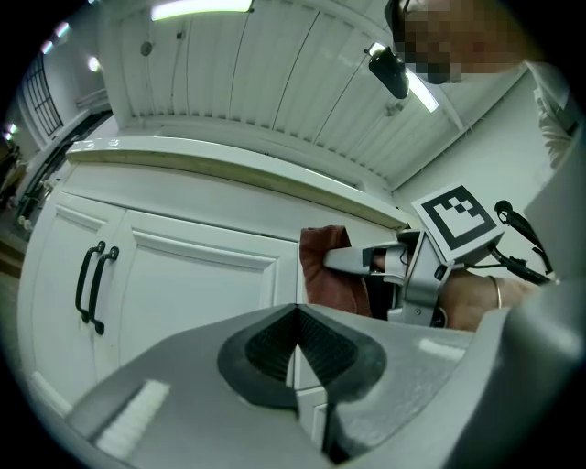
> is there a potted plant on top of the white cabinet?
No, there's no potted plant on the cabinet.
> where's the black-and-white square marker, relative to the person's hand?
It's mounted on the gripper device, just above the person's hand and wrist.
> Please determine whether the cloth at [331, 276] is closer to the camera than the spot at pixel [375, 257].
no
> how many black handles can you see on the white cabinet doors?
two
